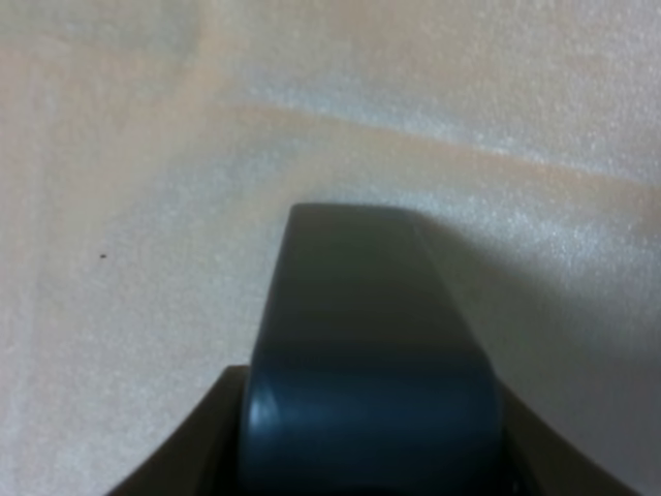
The estimated depth of the spot at (x=537, y=247) from the camera is 7.0 inches.
The scene depth at the spot at (x=498, y=189) is 6.8 inches.
The segment joining the spot at (x=523, y=114) and the spot at (x=498, y=189) has a length of 0.8 inches.
Relative to the camera, the spot at (x=523, y=114) sits at a depth of 6.5 inches.
